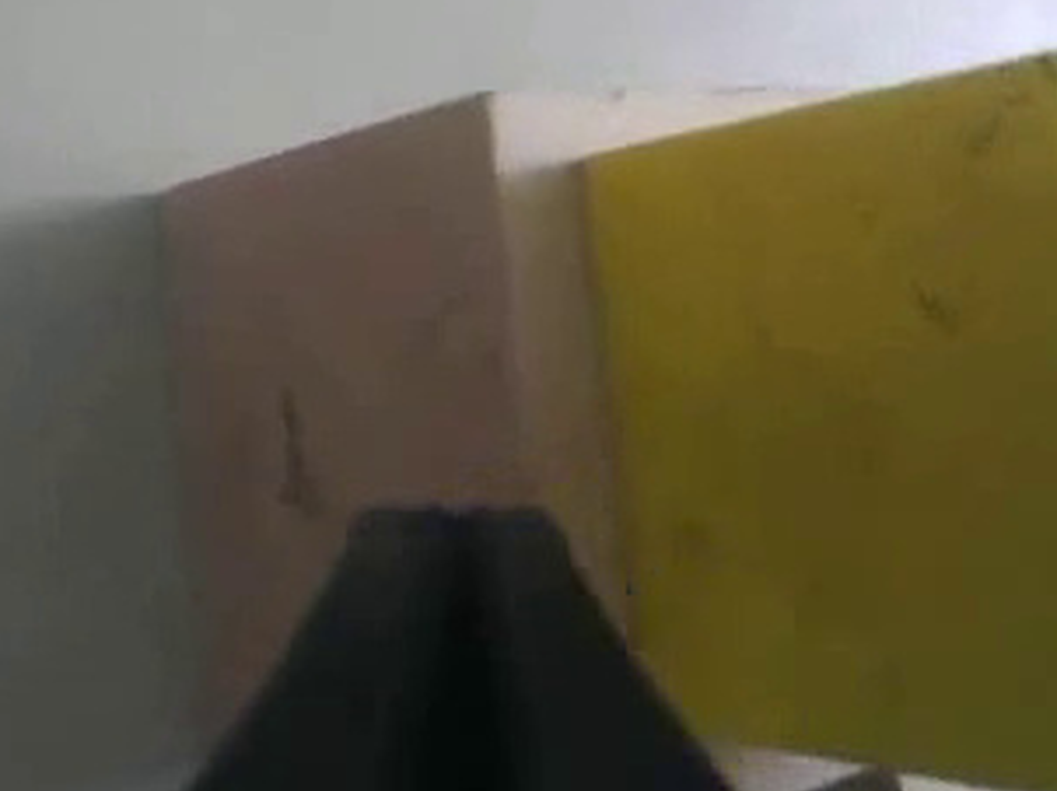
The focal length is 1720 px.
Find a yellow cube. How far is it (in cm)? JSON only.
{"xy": [904, 512], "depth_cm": 15.0}
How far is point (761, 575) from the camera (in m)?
0.16
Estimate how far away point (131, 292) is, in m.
0.24
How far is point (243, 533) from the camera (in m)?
0.22
